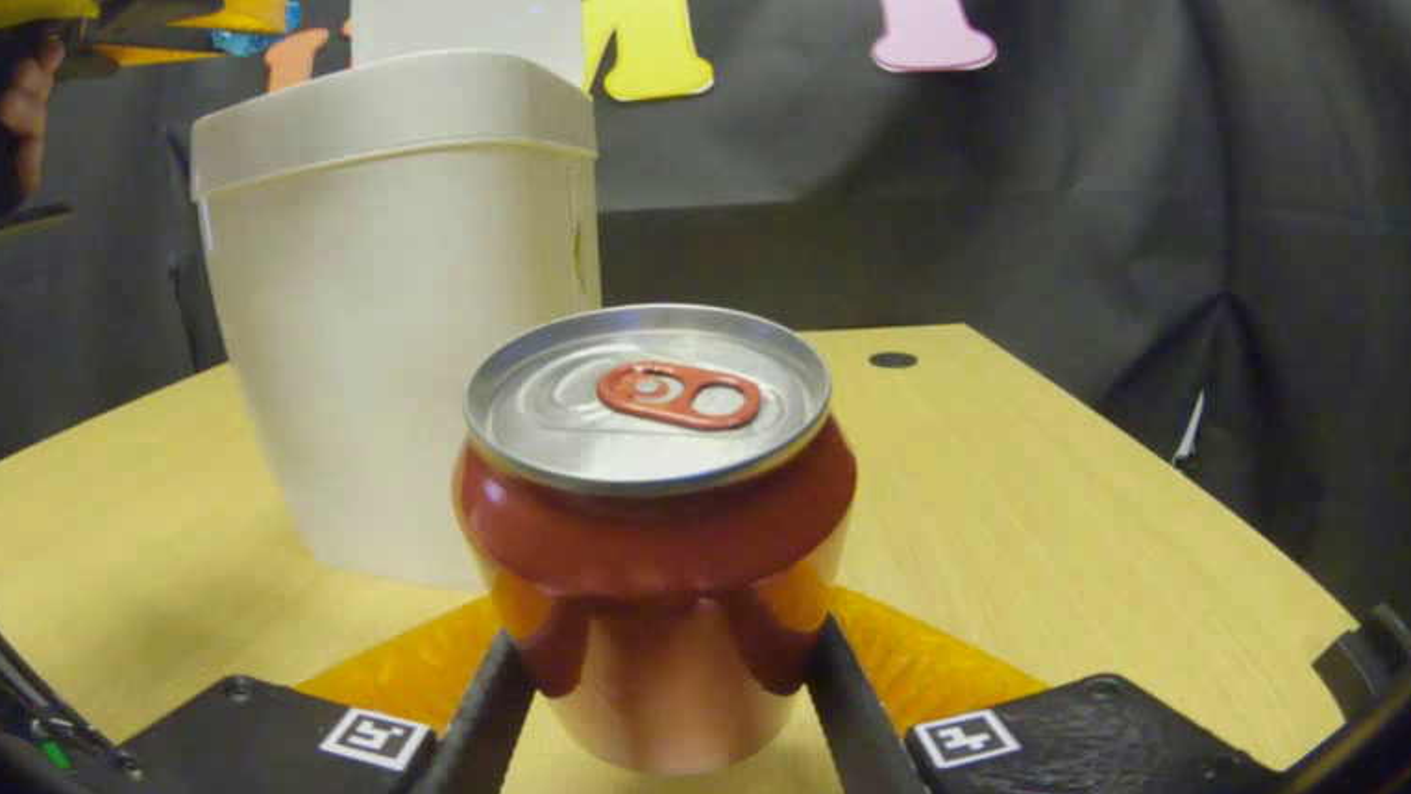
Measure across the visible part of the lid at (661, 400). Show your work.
Real size ≈ 5.6 cm
Edge pixels: (466, 400), (829, 400)
Size in the image = 829 - 466 = 363 px
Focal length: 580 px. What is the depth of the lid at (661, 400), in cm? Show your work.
Depth = focal length × real size / size in the image = 580 × 5.6 / 363 = 8.9 cm
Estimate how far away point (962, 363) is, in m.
0.57
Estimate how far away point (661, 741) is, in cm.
9.7
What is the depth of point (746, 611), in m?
0.08
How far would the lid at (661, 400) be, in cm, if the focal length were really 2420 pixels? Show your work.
Depth = focal length × real size / size in the image = 2420 × 5.6 / 363 = 37.3 cm
